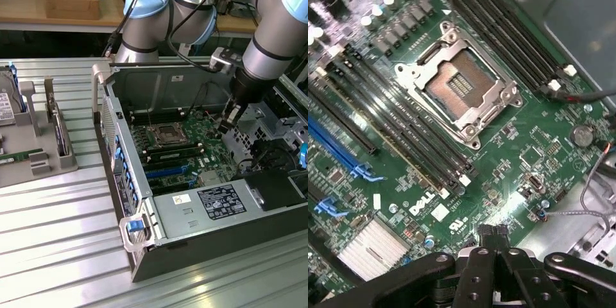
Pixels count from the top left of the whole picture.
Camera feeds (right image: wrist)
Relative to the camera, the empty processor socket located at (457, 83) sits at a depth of 22.9 cm.
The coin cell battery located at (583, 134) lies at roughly 23.2 cm from the camera.
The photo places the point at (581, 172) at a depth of 23.9 cm.
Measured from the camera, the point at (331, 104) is 22.4 cm away.
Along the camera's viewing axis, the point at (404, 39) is 22.8 cm out.
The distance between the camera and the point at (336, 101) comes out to 22.7 cm.
